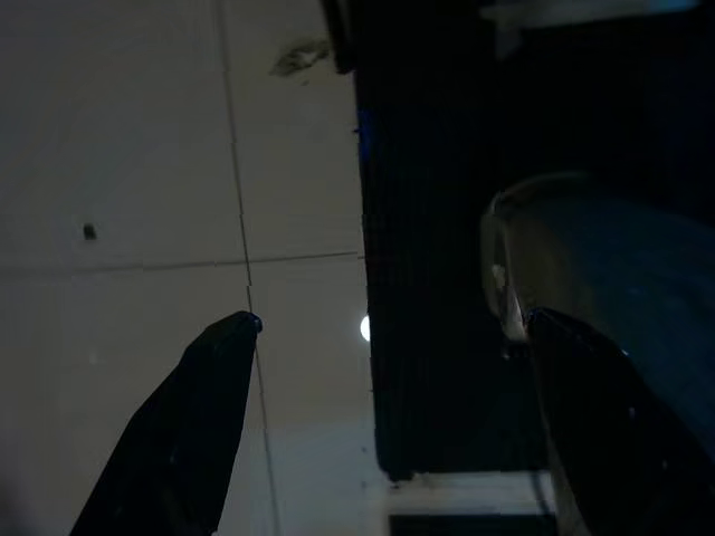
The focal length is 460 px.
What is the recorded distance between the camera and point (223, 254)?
0.51 metres

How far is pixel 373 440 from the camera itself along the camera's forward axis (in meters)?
0.55

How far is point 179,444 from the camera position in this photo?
0.07 meters

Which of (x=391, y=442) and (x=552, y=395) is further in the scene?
(x=391, y=442)

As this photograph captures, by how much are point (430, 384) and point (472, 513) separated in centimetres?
17.3

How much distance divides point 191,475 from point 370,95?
1.425 ft

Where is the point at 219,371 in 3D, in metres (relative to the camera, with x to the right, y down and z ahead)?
(-0.027, 0.020, 0.085)

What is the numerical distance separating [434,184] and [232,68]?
0.24m

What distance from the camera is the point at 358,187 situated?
0.48 metres

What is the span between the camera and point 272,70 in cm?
46.7

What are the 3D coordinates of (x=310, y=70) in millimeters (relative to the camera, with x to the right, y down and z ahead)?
(-53, -201, 464)

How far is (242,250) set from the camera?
512mm

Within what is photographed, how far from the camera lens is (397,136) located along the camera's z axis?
1.501ft

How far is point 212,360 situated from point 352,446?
511 millimetres

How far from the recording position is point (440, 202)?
1.525 ft

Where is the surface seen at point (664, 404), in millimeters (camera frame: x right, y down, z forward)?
(50, 23, 75)

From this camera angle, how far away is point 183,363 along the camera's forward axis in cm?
8.3

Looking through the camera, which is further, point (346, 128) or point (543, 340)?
point (346, 128)

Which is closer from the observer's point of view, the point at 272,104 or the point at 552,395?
the point at 552,395

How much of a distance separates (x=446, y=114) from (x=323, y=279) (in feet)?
0.71

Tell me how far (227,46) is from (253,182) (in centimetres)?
14.0
